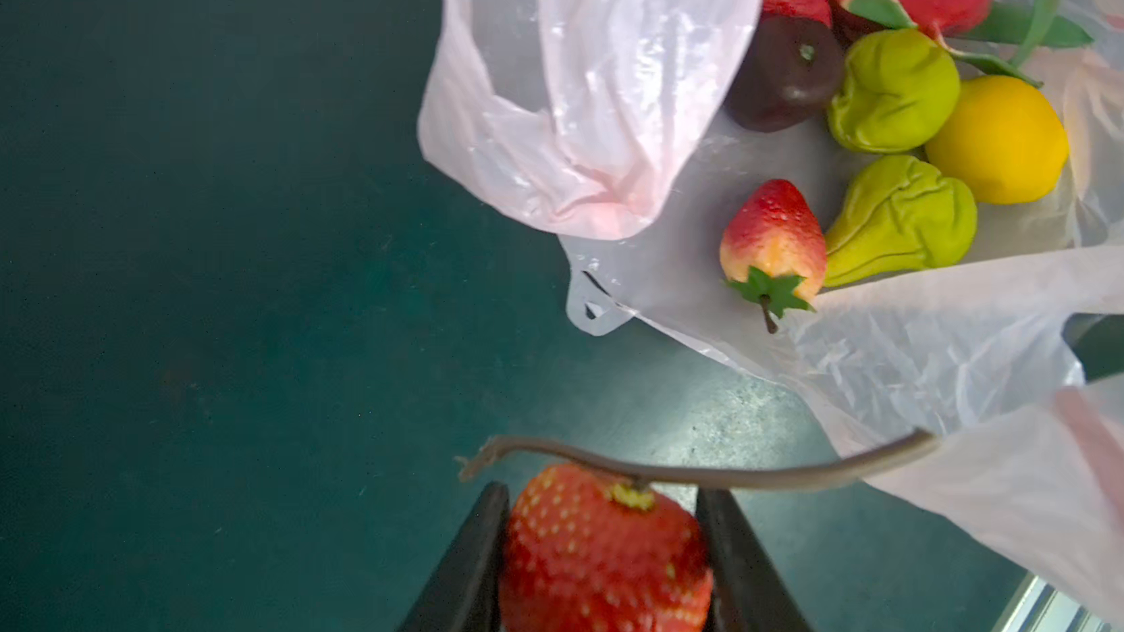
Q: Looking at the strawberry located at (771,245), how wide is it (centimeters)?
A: The strawberry located at (771,245): about 5.6 cm.
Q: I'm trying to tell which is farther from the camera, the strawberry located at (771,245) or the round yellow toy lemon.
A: The round yellow toy lemon is deeper.
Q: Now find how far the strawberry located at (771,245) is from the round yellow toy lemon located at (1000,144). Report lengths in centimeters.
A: Estimated: 16.7 cm.
